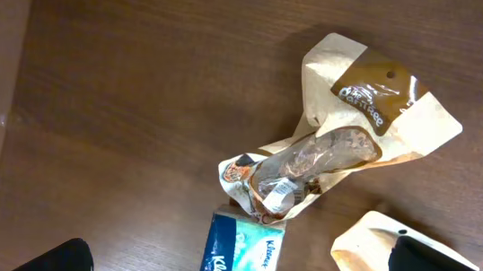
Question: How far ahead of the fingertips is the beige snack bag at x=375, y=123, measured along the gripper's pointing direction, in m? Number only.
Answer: 0.192

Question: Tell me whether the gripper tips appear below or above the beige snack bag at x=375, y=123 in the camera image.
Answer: below

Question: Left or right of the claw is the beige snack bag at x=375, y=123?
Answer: right

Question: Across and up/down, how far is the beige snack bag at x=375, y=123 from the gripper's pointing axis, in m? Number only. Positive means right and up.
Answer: [0.122, -0.026]

